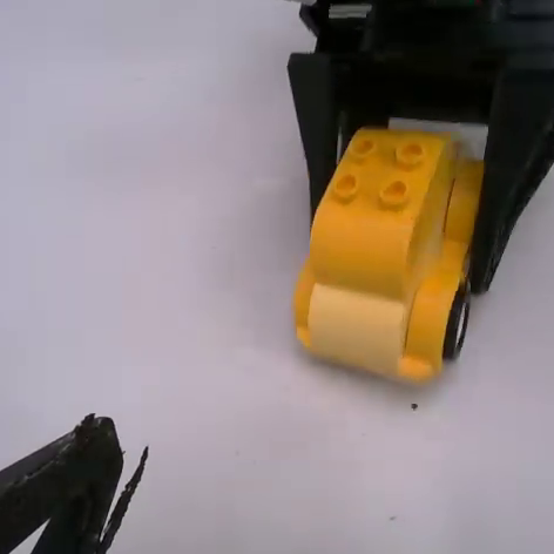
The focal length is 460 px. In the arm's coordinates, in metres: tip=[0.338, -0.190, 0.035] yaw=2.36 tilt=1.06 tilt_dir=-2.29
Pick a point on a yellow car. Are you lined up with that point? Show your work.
Yellow car: pixel (366, 249)
Spot straight below the gripper: (366, 497)
Gap right in the picture ≈ 0.007 m
Gap up in the picture ≈ 0.059 m
Picture right, in the arm's axes = (cos(yaw), sin(yaw)) = (cos(2.36), sin(2.36)) = (-0.710, 0.704)
Picture up, in the arm's axes = (-sin(yaw), cos(yaw)) = (-0.704, -0.710)
Move = gap right × picture right + gap up × picture up = 0.007 × (-0.710, 0.704) + 0.059 × (-0.704, -0.710) = (-0.047, -0.037) m
Target = tip + move = (0.338, -0.190) + (-0.047, -0.037) = (0.291, -0.227) m
Length of the move = √((-0.047)² + (-0.037)²) = 0.060 m
Lined up (within 0.02 m)? 0.060 ≥ 0.02, so no
